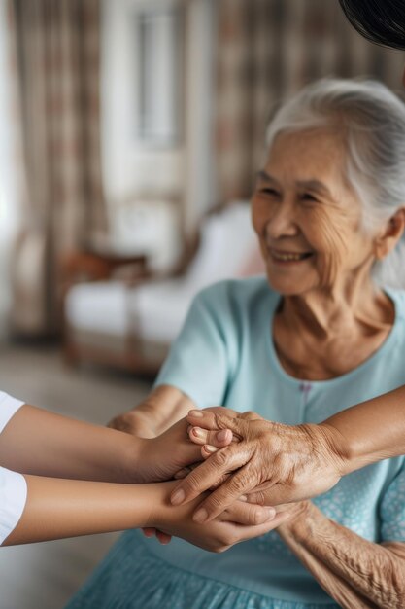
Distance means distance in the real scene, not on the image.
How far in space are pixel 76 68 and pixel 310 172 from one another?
445 centimetres

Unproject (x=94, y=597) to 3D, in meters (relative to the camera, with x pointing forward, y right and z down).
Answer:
(1.34, -0.20, 0.53)

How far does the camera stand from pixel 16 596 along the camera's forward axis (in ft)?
7.50

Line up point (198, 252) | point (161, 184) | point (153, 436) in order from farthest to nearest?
point (161, 184) → point (198, 252) → point (153, 436)

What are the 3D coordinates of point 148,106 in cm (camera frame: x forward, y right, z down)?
(541, -40, -145)

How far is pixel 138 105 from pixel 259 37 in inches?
46.7

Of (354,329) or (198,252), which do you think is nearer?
(354,329)

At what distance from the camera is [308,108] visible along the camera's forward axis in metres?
1.37

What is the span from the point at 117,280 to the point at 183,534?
12.1ft

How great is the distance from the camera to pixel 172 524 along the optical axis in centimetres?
108

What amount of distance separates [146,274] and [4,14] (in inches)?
90.9

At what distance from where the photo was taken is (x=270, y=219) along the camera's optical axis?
1.41m

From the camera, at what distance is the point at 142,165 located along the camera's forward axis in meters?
5.53

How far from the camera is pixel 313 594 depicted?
1.21 m

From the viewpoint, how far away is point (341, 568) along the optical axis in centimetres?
112

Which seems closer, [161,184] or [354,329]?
[354,329]

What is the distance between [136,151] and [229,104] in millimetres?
1025

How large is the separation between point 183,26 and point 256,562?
14.8 ft

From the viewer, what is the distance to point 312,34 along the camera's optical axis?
4488 mm

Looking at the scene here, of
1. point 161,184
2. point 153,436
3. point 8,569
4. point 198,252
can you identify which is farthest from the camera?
point 161,184

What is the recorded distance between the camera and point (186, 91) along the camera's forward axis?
5.16 meters

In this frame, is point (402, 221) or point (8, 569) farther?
point (8, 569)

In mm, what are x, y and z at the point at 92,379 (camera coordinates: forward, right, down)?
(4645, -693, 475)
